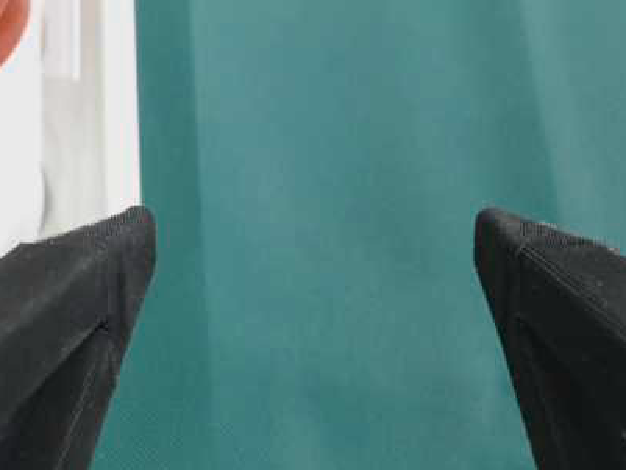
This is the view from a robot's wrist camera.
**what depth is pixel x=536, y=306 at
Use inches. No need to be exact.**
About 5 inches.

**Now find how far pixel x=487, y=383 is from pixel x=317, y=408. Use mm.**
It comes to 50 millimetres.

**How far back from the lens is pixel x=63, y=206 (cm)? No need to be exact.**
That's 32 centimetres.

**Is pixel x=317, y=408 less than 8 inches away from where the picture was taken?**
Nope

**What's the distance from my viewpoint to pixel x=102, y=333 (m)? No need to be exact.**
I'd estimate 0.14 metres.

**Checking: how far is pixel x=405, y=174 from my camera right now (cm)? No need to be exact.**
The camera is 32 centimetres from pixel x=405, y=174.

